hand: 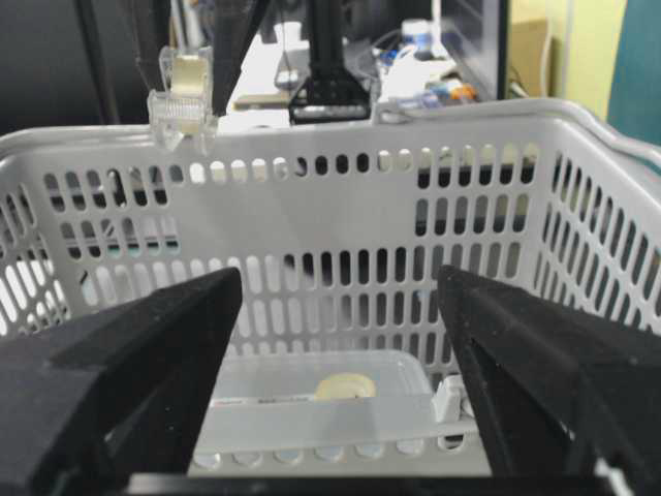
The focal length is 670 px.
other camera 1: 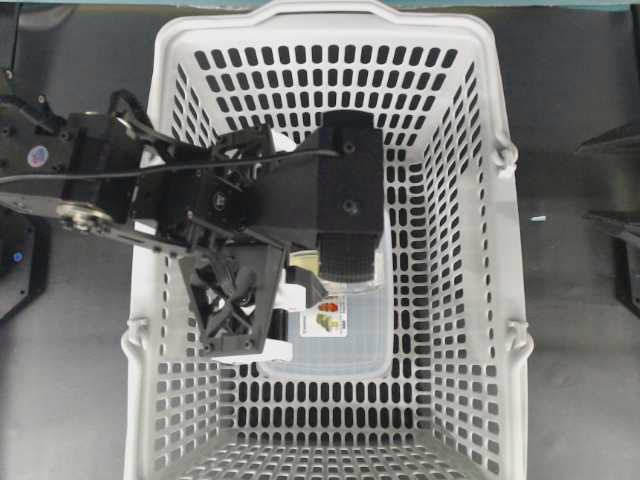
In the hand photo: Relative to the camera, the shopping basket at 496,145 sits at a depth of 17.7 inches.
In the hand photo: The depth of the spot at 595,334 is 3.9 inches.
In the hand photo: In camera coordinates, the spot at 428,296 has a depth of 19.9 inches.
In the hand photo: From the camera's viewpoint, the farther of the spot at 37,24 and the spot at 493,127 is the spot at 37,24.
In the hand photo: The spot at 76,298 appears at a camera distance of 19.1 inches.
